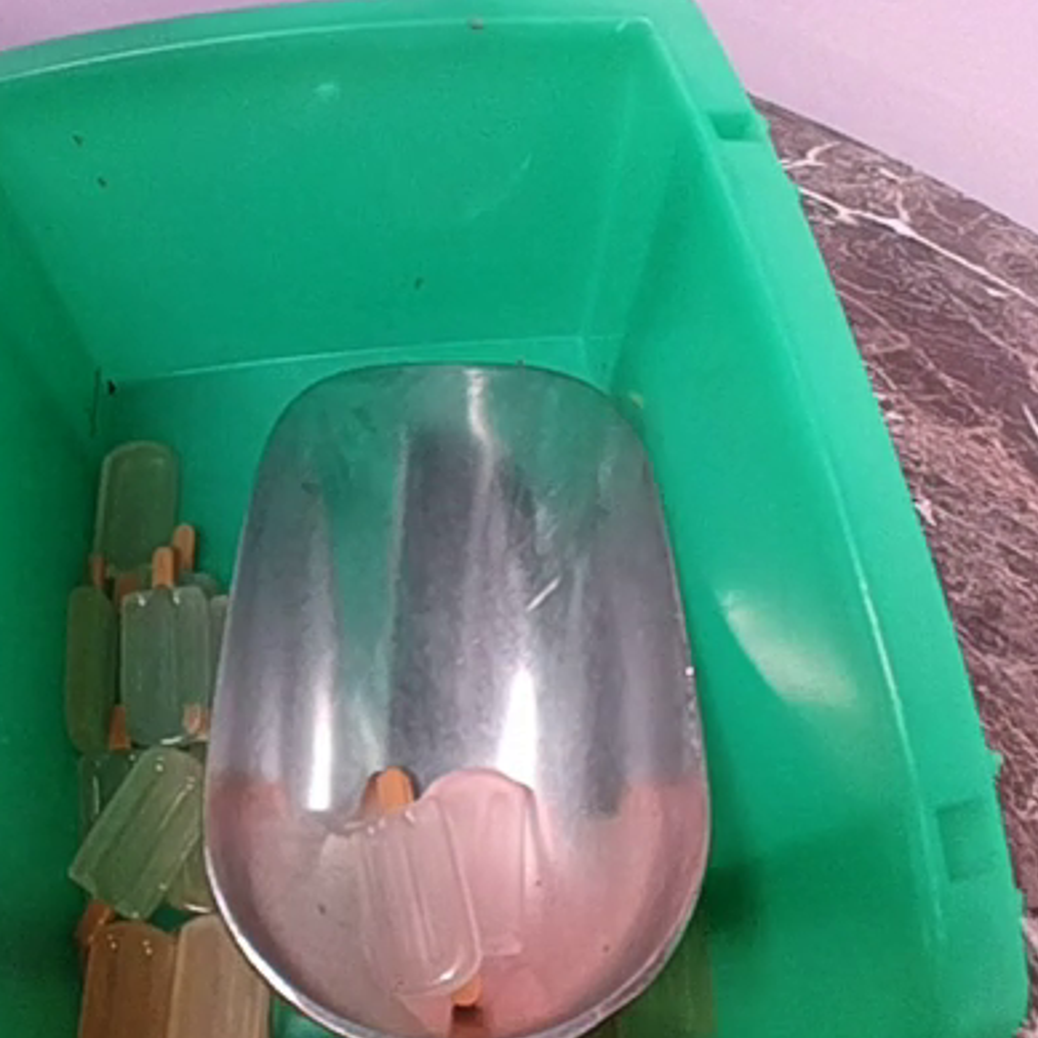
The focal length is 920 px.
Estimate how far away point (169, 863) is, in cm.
13.7
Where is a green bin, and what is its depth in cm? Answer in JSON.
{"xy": [126, 233], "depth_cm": 13.6}
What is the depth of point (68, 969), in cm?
12.7
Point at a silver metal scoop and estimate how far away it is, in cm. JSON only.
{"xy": [457, 617], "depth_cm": 11.5}
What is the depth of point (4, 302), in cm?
12.3
